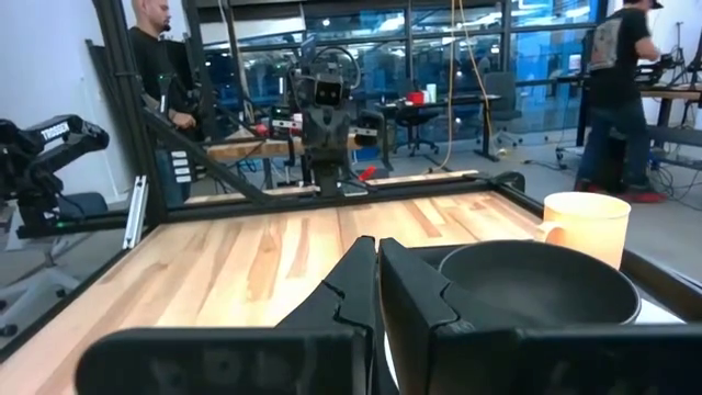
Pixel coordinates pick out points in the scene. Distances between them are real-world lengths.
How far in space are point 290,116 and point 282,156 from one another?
1.13 metres

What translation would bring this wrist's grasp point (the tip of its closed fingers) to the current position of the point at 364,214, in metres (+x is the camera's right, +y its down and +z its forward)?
(0.021, 0.017, 0.594)

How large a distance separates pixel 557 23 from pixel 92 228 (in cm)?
546.3

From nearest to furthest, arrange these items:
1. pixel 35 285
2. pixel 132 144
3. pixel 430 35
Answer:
1. pixel 132 144
2. pixel 35 285
3. pixel 430 35

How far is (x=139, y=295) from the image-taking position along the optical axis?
477 millimetres

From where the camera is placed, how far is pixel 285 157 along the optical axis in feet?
5.56

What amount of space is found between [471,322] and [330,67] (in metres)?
0.58

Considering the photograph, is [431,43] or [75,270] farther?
[431,43]

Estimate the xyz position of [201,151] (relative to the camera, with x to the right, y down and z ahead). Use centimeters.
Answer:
(-29.8, -9.0, 72.2)

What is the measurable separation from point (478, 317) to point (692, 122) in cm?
407.9

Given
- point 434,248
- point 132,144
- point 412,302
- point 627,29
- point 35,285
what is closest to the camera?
point 412,302

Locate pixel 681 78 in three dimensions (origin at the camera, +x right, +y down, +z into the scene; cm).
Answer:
(286.1, -101.0, 303.9)

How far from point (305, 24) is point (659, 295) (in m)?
4.57

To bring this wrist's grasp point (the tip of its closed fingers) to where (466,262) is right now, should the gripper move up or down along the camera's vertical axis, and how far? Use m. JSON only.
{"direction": "down", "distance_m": 0.047}

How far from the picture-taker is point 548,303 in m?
0.34

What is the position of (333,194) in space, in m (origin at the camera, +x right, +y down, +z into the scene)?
(-0.031, -0.003, 0.768)

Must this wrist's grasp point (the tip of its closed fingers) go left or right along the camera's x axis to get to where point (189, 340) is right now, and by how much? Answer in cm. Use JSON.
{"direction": "left", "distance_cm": 2.6}

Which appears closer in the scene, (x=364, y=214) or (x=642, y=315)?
(x=642, y=315)

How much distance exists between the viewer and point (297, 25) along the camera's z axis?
167.74 inches

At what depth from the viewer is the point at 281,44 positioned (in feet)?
14.05

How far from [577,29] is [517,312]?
557.5 cm

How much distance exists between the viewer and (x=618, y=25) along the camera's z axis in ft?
8.16

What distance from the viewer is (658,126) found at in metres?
2.86

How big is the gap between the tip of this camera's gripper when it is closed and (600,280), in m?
0.29

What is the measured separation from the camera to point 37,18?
3098 millimetres

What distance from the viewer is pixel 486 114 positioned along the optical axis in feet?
14.85

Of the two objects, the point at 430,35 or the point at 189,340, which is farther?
the point at 430,35
